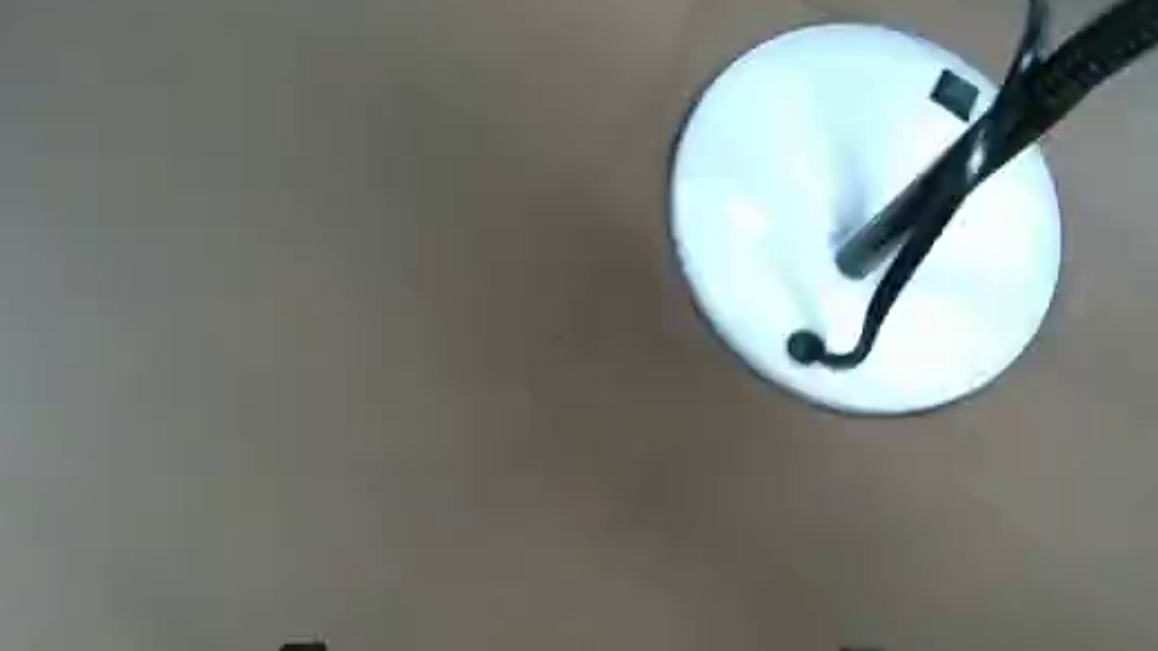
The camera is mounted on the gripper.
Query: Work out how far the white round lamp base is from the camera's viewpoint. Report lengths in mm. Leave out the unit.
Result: 297
